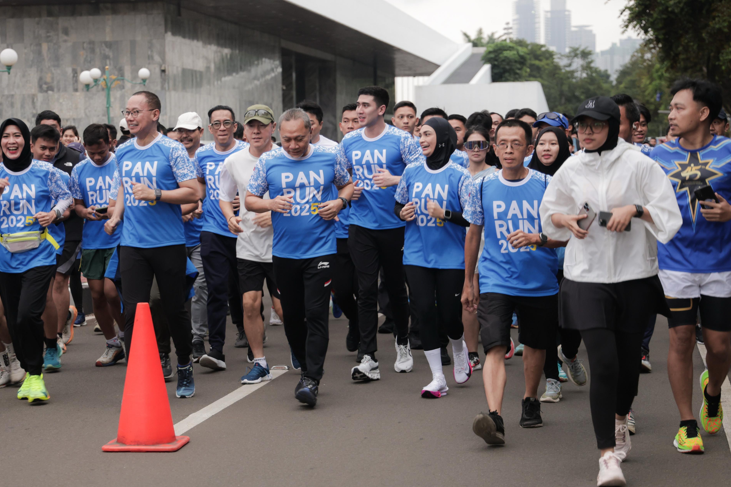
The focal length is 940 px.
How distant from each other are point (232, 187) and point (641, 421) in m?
3.65

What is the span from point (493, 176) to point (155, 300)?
283cm

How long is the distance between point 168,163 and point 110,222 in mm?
636

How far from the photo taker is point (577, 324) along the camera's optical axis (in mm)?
4871

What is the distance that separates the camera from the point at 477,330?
725 cm

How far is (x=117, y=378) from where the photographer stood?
7.80 meters

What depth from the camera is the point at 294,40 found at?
46559mm

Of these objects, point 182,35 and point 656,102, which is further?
point 656,102

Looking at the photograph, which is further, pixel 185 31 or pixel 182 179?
pixel 185 31

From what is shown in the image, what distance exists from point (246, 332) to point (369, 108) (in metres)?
2.12

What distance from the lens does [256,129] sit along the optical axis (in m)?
7.84

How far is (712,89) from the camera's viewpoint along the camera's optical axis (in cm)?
541

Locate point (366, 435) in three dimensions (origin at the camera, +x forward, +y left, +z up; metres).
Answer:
(5.87, -0.01, -1.19)

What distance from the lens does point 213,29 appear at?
124 ft

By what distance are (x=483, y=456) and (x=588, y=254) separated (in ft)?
4.41

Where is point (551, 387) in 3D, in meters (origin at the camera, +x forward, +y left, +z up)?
(6.74, -1.33, -1.03)

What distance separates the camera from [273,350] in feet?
30.0

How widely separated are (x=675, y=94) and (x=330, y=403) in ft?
10.4

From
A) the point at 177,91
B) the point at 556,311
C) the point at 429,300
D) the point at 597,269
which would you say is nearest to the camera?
the point at 597,269

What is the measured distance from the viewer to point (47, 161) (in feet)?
27.2

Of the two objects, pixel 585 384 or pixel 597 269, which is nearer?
pixel 597 269

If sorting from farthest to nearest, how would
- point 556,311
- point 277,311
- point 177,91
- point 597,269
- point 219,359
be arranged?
point 177,91 → point 277,311 → point 219,359 → point 556,311 → point 597,269

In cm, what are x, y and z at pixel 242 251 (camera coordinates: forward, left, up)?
(792, 103, -7)
